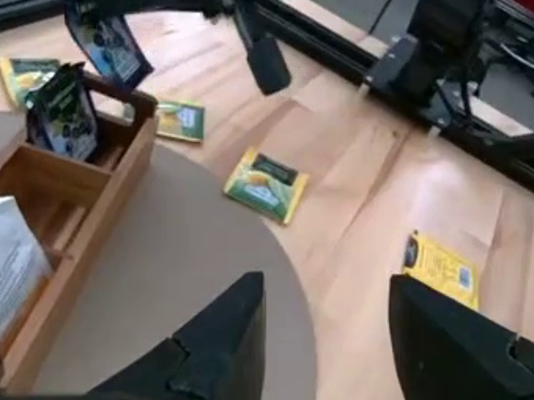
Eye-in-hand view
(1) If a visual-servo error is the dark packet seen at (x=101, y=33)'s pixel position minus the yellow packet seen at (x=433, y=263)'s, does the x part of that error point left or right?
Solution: Left
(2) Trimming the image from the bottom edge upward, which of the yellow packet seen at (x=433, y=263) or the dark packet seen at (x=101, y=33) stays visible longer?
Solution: The dark packet
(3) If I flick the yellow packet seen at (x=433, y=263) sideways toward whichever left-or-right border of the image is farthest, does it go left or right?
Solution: Left
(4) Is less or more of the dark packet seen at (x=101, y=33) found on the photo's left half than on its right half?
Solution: More
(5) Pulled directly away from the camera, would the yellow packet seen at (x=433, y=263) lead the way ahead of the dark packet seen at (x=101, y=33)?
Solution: Yes
